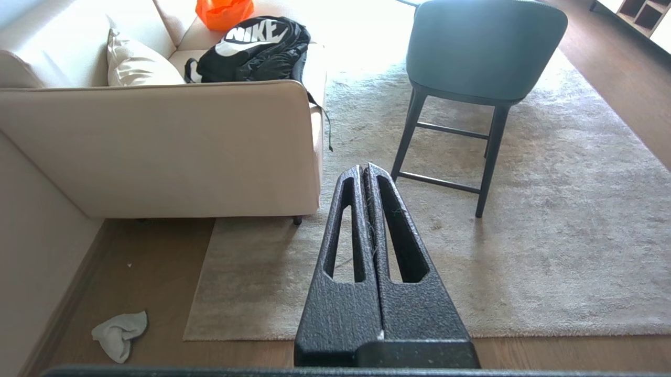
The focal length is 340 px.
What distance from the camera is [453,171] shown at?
1507mm

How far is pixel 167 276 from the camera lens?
1.224 meters

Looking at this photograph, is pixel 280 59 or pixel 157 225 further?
pixel 157 225

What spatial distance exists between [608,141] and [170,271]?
6.657 feet

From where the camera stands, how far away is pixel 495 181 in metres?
1.459

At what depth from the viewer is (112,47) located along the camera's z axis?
1.067 m

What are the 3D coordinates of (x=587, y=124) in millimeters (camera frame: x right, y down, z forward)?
(1272, -331, 1690)

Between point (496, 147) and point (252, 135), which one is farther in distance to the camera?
point (496, 147)

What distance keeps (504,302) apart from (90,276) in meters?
1.451

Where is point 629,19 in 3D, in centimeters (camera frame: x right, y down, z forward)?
(185.1, -107.5, 211.9)

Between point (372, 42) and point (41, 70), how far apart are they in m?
1.883

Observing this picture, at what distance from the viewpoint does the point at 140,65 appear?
1.031 meters

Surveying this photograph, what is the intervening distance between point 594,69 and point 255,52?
202.6 centimetres

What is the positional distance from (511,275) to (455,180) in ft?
1.501

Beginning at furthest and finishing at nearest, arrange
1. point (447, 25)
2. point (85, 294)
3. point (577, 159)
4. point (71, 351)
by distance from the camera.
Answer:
point (577, 159)
point (85, 294)
point (71, 351)
point (447, 25)

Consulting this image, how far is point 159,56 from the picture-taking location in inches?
44.73

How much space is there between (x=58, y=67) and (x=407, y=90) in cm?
154.2

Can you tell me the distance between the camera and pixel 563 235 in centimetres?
127.9

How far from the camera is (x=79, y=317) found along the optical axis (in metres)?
1.137

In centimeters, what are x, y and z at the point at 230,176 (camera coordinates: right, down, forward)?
(-32.5, -4.2, 104.3)

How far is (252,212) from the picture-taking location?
118.6 cm

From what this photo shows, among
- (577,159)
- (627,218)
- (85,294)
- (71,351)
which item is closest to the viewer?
(71,351)
